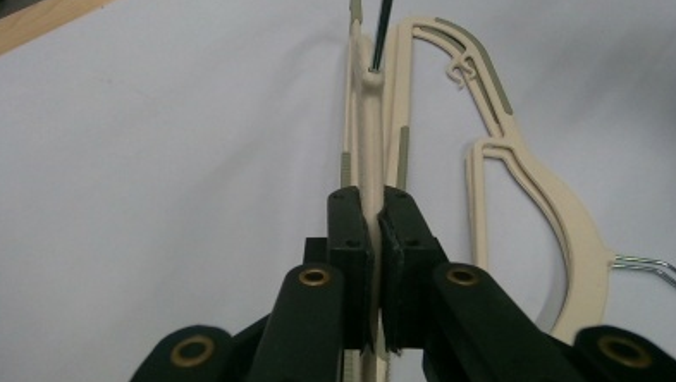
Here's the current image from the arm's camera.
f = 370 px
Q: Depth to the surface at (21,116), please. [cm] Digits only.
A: 27
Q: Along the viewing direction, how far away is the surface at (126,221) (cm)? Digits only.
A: 23
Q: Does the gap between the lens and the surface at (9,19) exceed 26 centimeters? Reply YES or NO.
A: YES
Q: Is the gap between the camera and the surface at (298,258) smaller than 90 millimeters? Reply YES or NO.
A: NO
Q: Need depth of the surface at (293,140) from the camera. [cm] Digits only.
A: 26
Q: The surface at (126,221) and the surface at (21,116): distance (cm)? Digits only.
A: 14
